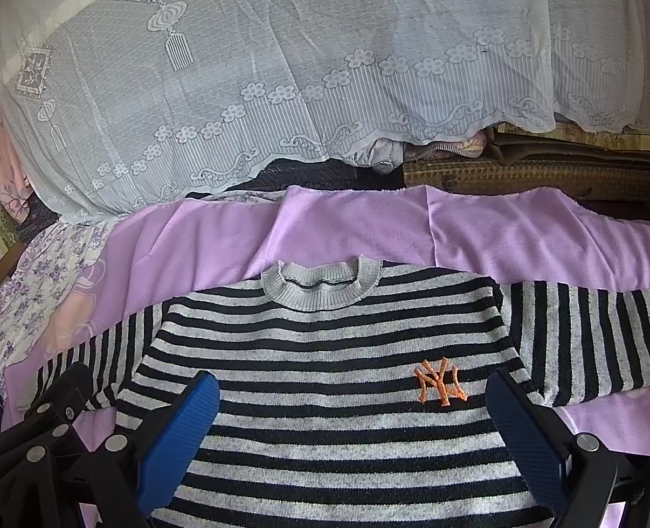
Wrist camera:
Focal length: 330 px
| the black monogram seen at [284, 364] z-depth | no black monogram visible |
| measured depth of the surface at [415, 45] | 467 mm |
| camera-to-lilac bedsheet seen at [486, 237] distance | 389 mm |
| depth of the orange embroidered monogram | 284 mm |
